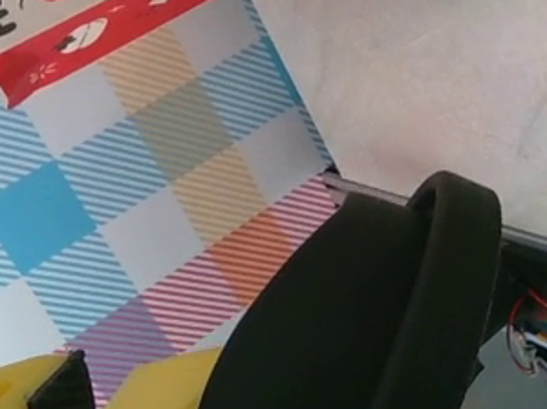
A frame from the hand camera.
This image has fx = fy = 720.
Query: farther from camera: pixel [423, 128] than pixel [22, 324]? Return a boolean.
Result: false
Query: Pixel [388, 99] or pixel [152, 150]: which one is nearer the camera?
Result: pixel [388, 99]
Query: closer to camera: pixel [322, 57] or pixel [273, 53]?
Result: pixel [322, 57]
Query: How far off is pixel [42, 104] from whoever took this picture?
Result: roughly 731 mm
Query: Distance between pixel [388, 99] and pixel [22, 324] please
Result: roughly 441 mm
